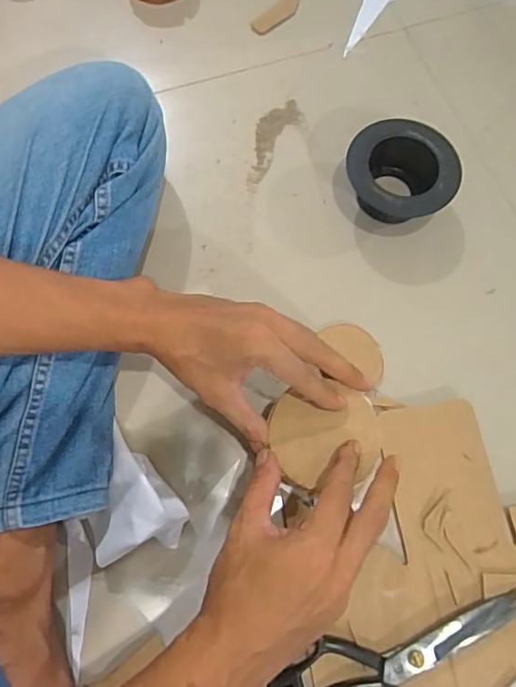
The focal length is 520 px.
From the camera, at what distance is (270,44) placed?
0.603m

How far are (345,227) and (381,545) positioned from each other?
0.301m

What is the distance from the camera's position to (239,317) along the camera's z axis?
14.71 inches

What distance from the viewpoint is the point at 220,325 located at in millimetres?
373

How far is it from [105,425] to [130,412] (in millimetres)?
33

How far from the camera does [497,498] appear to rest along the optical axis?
0.461 metres

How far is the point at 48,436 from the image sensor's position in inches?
16.26

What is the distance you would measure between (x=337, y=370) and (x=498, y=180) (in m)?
0.329

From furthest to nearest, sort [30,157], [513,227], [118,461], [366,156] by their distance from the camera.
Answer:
[513,227] → [366,156] → [118,461] → [30,157]

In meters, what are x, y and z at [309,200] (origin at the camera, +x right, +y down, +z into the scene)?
(0.054, -0.151, 0.540)

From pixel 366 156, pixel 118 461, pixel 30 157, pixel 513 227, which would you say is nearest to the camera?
pixel 30 157

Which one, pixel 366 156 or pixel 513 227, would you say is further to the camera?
pixel 513 227

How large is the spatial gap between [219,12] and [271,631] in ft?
2.122

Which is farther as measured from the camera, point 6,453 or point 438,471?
point 438,471

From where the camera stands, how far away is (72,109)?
1.341ft

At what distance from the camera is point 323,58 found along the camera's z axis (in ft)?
1.966

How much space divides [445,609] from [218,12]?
0.671 metres

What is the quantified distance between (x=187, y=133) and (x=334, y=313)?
0.844 feet

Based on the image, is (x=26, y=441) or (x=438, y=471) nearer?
(x=26, y=441)

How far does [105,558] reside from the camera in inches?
16.34

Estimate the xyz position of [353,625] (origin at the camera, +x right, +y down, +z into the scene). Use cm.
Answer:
(7.4, 21.9, 42.7)

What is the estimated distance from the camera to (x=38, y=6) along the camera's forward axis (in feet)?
2.001

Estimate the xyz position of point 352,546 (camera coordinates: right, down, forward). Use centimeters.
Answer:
(6.0, 12.9, 34.7)
